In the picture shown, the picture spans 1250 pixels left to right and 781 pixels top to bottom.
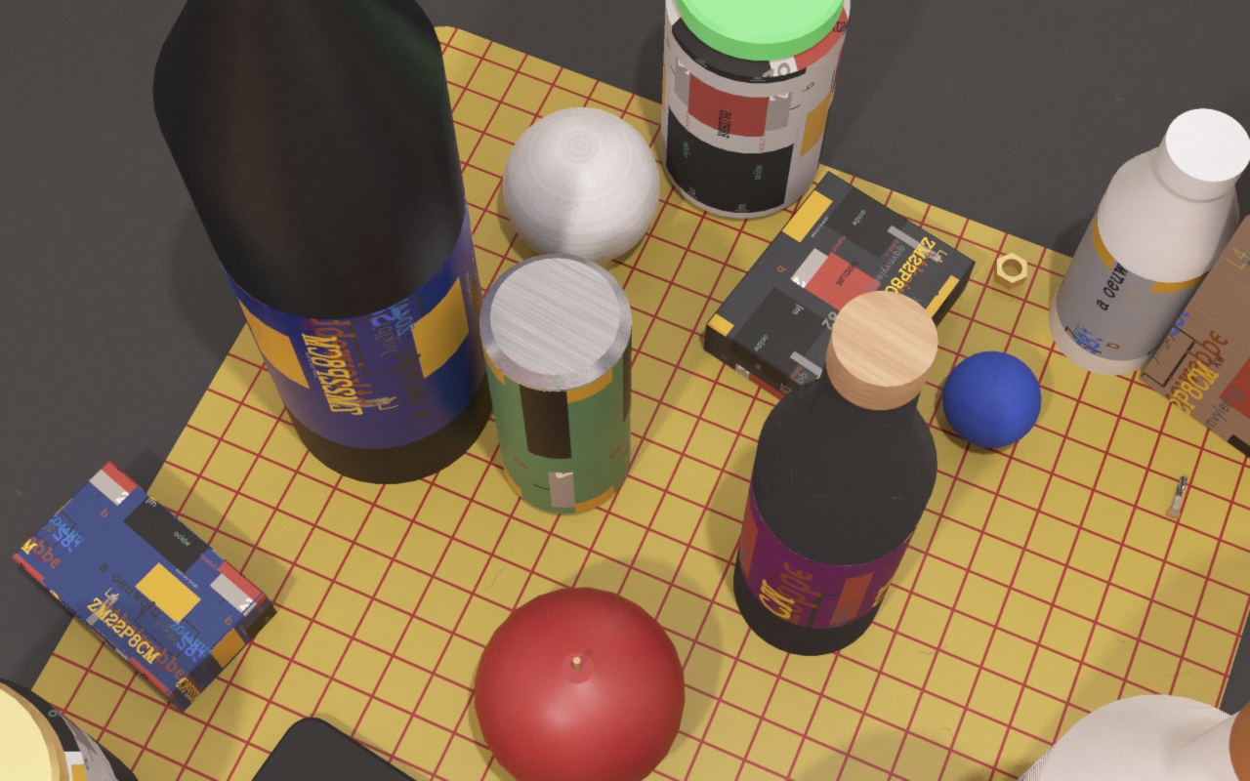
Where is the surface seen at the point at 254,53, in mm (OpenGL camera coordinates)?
(-102, 93, -485)

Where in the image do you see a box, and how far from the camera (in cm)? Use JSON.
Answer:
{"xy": [822, 278], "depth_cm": 73.6}

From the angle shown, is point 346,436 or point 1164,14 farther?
point 1164,14

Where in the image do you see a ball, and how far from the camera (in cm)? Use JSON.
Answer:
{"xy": [991, 399], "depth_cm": 70.2}

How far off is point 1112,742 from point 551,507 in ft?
0.954

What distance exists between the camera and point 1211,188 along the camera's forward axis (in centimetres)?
62.4

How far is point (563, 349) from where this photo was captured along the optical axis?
1.983 ft

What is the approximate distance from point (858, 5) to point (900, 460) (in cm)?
34.4

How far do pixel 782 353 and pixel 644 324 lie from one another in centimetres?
6.8

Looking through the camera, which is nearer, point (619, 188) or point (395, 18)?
point (395, 18)

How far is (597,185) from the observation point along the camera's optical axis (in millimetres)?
714

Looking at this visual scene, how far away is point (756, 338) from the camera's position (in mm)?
725

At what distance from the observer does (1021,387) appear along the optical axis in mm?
704

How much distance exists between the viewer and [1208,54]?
816 mm

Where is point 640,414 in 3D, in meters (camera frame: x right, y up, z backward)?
(0.006, -0.010, -0.740)

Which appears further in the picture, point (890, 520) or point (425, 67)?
point (890, 520)

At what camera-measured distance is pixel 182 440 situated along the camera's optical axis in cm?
73.6

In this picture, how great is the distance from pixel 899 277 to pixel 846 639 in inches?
6.11

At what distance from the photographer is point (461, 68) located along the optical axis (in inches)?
31.88
